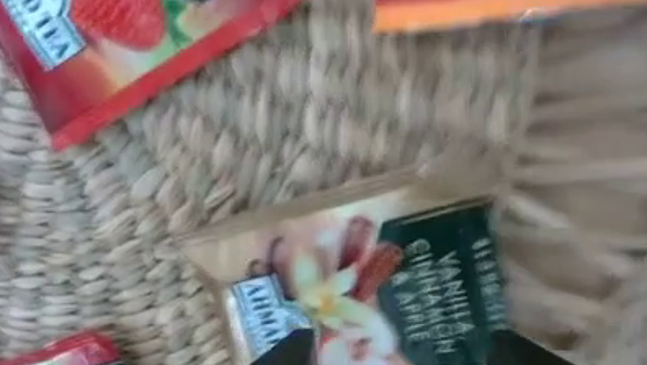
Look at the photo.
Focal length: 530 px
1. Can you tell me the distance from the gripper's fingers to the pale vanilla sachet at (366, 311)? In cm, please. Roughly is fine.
The straight-line distance between the gripper tips and the pale vanilla sachet at (366, 311) is 3cm.
